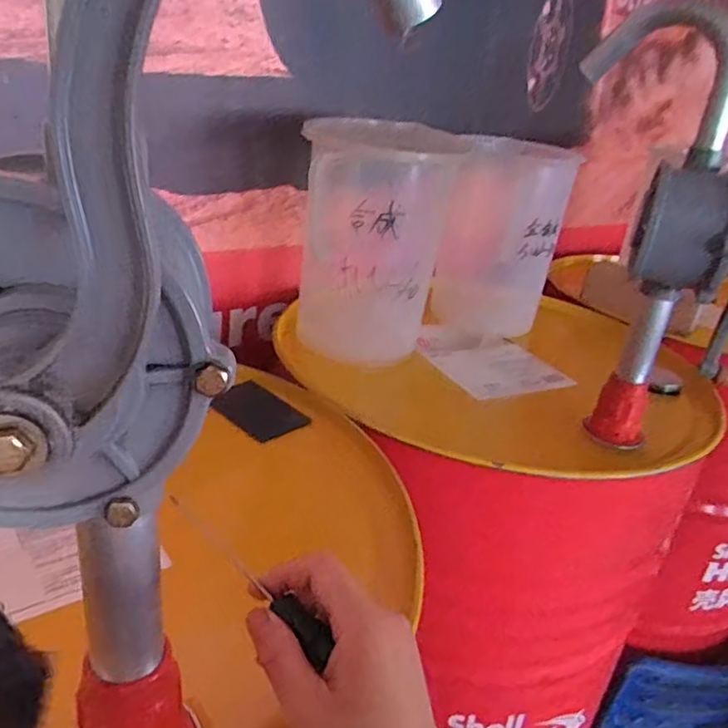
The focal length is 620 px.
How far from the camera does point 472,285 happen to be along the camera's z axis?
3.205 feet

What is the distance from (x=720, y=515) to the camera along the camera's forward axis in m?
1.106

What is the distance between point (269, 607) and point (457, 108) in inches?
41.41

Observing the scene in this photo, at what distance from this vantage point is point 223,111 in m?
0.796

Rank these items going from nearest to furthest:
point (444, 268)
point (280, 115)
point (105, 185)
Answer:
point (105, 185), point (280, 115), point (444, 268)

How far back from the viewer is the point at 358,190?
2.216 feet

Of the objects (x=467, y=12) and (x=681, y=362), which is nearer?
(x=681, y=362)

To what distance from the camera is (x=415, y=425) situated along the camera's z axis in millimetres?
840

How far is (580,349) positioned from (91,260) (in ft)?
2.908

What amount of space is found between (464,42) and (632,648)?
3.879 feet

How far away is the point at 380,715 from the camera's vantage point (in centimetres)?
29.4

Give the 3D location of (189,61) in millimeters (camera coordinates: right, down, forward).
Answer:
(-207, -360, 740)

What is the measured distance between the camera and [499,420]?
31.32 inches

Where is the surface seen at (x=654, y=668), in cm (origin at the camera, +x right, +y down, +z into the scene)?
(56.8, 59.6, 121.6)

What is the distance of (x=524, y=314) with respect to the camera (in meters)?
0.992

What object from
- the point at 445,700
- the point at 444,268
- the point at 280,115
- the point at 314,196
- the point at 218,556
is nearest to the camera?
the point at 218,556

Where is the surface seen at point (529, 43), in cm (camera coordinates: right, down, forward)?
(29.4, -56.8, 110.2)

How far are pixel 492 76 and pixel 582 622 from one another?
35.96 inches

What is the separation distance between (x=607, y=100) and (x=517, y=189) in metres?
0.634

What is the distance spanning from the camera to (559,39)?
46.22 inches

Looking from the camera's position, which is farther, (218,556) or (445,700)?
(445,700)

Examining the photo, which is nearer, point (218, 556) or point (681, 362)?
point (218, 556)

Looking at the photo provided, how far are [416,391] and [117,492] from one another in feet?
2.109
